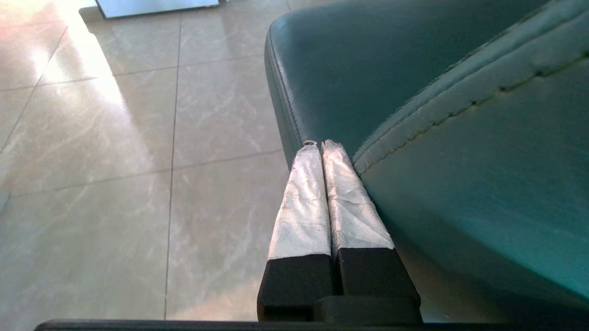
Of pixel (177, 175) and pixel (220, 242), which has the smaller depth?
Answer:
It looks like pixel (220, 242) is nearer.
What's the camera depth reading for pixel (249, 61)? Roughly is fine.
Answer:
I'd estimate 1.4 meters.
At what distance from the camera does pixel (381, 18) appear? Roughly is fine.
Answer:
Approximately 0.3 meters.
